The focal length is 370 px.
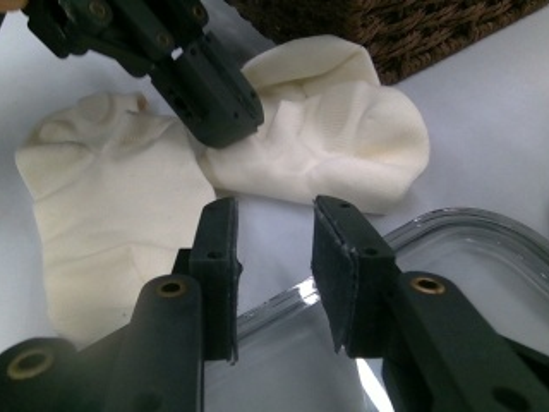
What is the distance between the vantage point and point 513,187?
15.4 centimetres

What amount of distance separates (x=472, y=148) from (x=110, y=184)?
0.515ft

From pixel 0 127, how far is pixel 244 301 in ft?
0.612

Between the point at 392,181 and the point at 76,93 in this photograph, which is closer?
the point at 392,181

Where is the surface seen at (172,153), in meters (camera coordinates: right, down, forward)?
(-0.045, -0.023, 0.160)

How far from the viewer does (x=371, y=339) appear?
7.3 centimetres

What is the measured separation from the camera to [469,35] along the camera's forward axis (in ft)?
0.652

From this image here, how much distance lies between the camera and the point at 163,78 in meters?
0.129

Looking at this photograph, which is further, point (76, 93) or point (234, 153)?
point (76, 93)

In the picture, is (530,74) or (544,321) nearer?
(544,321)

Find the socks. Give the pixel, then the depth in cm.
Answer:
(335, 129), 14.5 cm

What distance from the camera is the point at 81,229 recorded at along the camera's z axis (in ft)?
0.481

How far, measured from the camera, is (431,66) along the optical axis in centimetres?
20.0

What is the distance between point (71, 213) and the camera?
152mm

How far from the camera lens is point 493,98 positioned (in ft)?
0.599

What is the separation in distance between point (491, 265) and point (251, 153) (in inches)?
3.76

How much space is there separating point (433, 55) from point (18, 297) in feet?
0.728

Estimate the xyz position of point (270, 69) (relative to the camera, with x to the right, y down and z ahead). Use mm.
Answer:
(-2, -57, 157)
